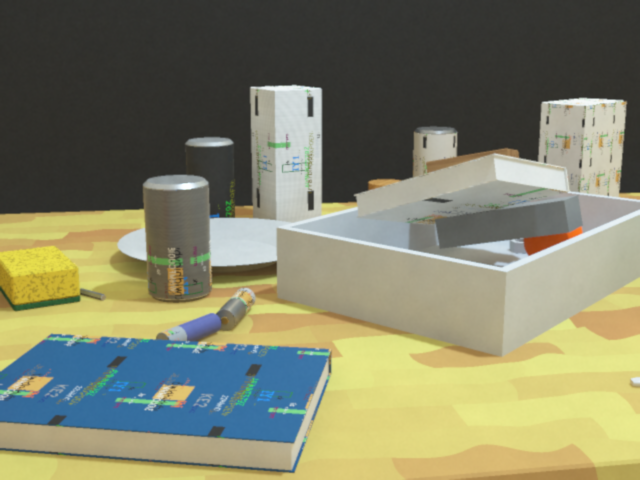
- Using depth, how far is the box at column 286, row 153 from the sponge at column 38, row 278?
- My estimate is 0.411 meters.
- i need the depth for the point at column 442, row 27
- Close to 1.454 meters.
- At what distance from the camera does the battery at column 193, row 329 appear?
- Its depth is about 0.755 meters.
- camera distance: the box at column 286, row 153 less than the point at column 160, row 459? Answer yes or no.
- No
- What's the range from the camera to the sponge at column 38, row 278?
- Looks like 0.852 meters.
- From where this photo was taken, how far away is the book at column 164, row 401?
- Around 0.591 meters.
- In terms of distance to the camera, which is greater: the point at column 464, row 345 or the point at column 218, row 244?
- The point at column 218, row 244 is the more distant one.
